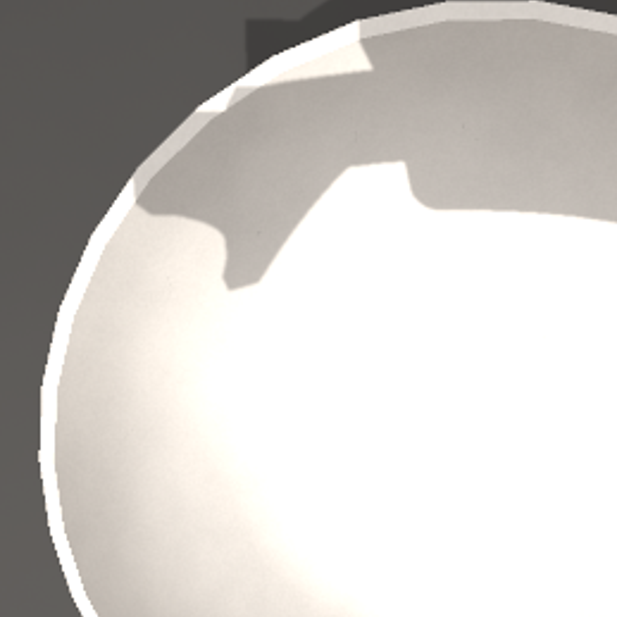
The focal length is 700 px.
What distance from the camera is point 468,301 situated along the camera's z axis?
7.07 inches

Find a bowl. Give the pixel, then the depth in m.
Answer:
(477, 418), 0.182 m

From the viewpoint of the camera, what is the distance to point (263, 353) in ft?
0.597

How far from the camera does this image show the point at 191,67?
18.5 centimetres

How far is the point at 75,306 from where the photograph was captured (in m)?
0.148

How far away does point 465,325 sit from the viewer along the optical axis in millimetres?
180

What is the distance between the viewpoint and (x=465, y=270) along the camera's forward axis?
0.586 ft

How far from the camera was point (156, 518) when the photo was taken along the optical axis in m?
0.171
